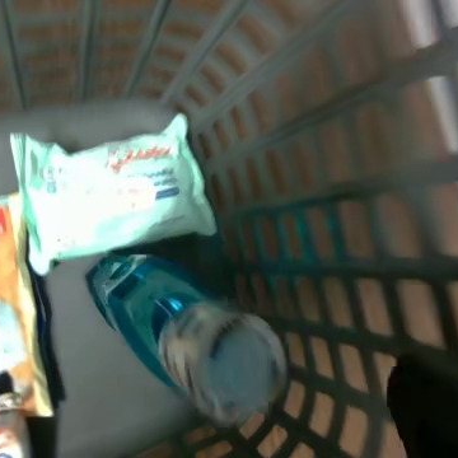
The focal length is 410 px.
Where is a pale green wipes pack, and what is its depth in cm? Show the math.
Location: (112, 196)
Edges: (24, 204), (201, 177)
Apparent span = sqrt((201 - 24)**2 + (204 - 177)**2) = 179 px
Actual span ~ 11.1 cm
Distance = focal length * actual span / apparent span = 410 * 11.1 / 179 = 25.4 cm
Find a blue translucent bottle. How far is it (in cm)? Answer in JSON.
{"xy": [216, 369], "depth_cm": 11.9}
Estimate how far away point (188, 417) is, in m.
0.283
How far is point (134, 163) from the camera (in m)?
0.253
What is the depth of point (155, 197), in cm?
25.8
